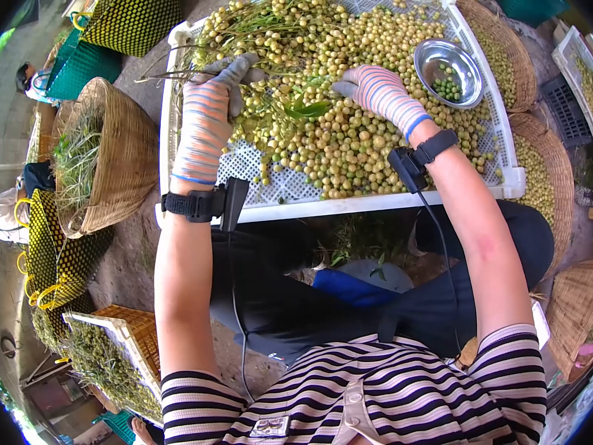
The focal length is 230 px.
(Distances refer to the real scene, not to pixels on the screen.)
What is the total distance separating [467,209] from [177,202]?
33.4 cm

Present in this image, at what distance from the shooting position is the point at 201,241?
0.826ft

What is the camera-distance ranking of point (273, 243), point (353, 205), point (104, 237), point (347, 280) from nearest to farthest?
point (353, 205) → point (347, 280) → point (273, 243) → point (104, 237)

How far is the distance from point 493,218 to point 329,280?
1.329 ft

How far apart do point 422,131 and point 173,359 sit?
15.61 inches

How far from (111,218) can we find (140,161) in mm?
237

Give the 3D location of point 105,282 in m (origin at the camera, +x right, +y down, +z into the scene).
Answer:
(-1.185, 0.378, 1.015)

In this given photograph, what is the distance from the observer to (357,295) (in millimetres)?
529

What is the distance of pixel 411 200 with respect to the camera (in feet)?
1.231

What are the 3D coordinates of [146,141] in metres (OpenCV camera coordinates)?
(-0.540, -0.286, 0.653)

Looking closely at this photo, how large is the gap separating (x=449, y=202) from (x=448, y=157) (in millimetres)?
58

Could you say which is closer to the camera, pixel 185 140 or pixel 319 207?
pixel 185 140

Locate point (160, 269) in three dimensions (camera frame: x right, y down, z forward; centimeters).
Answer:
(-15.7, 5.4, 22.7)

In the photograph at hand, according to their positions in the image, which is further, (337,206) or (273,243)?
(273,243)

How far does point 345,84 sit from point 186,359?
0.429 meters

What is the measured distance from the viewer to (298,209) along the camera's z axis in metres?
0.405

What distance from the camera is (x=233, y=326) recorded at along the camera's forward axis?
340 mm

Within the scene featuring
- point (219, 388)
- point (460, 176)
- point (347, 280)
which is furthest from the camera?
point (347, 280)

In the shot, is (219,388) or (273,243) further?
(273,243)

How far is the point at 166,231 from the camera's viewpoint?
0.746 feet

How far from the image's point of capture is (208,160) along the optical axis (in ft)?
0.765

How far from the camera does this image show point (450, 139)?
227 millimetres

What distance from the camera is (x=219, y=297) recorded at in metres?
0.331
